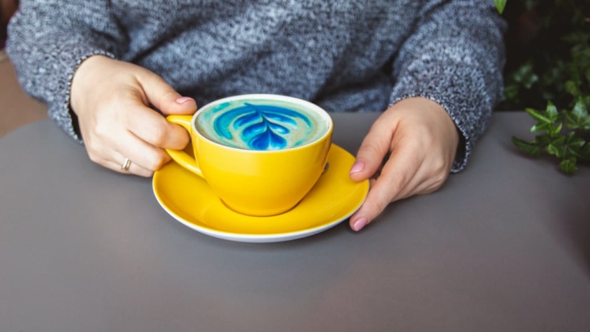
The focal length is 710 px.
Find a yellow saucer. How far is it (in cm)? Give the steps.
Position in the image: (254, 228)
Edge pixels: (161, 206), (363, 200)
Size in pixels = √((363 - 161)² + (206 - 200)²) = 202 px
True size ≈ 14.9 cm
Distance from the camera = focal length · true size / size in pixels = 710 · 14.9 / 202 = 52.4 cm
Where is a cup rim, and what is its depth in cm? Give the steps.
Position in the image: (266, 97)
Edge pixels: (190, 119), (333, 122)
Size in pixels = √((333 - 190)² + (122 - 119)²) = 143 px
True size ≈ 10.9 cm
Distance from the camera = focal length · true size / size in pixels = 710 · 10.9 / 143 = 54.1 cm
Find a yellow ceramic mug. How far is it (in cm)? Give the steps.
Position in the image: (257, 150)
Edge pixels: (167, 150), (326, 153)
Size in pixels = √((326 - 167)² + (153 - 150)²) = 159 px
True size ≈ 11.4 cm
Distance from the camera = focal length · true size / size in pixels = 710 · 11.4 / 159 = 50.9 cm
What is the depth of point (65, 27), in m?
0.678
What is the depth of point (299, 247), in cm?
49.7
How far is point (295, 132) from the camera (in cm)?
51.9
